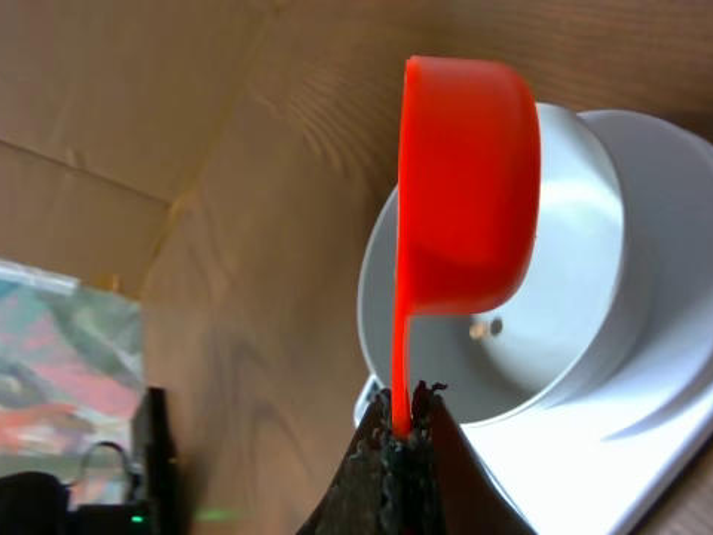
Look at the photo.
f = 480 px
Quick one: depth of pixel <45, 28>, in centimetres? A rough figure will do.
75 cm
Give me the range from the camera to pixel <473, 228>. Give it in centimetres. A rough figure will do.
10 cm
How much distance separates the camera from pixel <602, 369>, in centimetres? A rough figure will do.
14 cm
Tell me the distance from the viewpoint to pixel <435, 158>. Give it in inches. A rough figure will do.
4 in
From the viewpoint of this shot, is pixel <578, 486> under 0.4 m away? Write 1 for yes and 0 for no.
1
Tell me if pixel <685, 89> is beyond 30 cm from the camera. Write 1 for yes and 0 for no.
0
